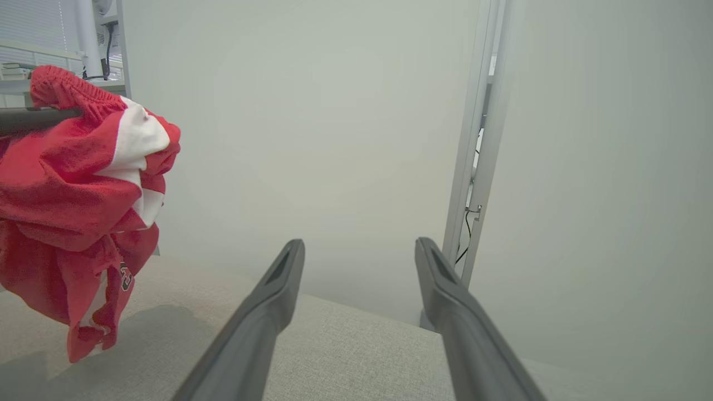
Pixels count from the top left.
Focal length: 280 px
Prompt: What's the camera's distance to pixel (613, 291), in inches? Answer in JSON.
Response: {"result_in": 20.0}

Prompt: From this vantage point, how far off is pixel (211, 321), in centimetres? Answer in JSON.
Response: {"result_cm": 35.5}

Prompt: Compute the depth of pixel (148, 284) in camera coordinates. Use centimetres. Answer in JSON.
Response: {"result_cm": 44.1}

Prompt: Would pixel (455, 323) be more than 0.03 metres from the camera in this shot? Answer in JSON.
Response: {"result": true}

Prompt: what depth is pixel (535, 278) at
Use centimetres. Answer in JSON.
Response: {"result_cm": 55.8}

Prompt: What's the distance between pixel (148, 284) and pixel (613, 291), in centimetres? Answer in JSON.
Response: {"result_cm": 83.2}

